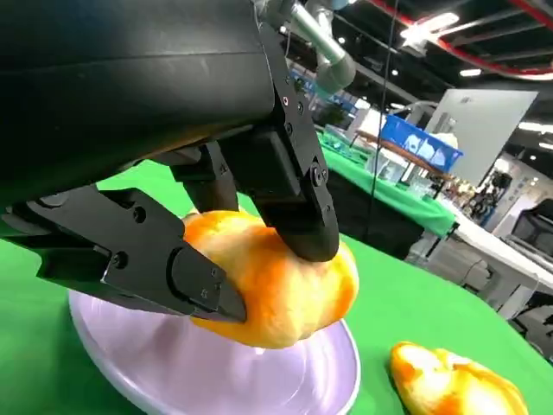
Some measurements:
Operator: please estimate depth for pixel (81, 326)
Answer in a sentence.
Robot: Judging by eye, pixel (81, 326) is 0.157 m from the camera.
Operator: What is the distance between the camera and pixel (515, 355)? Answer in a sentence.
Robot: The depth at pixel (515, 355) is 0.453 m.
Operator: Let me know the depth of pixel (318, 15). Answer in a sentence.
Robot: Pixel (318, 15) is at a depth of 1.592 m.
